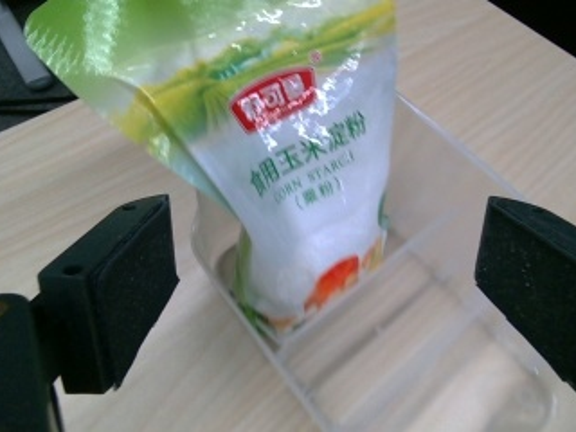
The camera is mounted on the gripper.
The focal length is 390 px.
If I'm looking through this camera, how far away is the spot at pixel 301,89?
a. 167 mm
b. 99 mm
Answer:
a. 167 mm
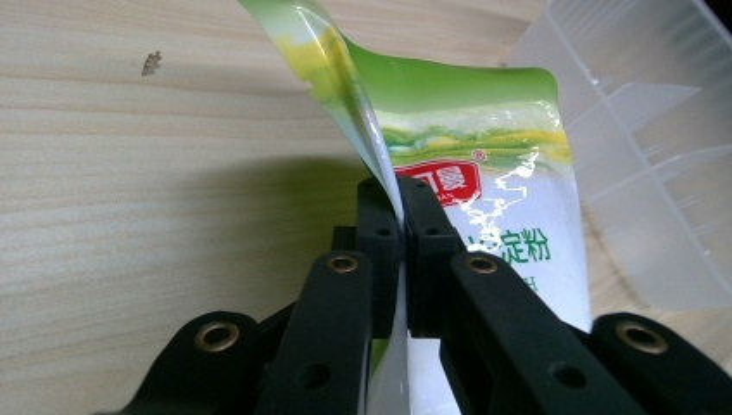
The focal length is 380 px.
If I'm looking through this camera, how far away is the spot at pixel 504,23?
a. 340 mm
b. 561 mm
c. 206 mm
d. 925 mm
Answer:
a. 340 mm
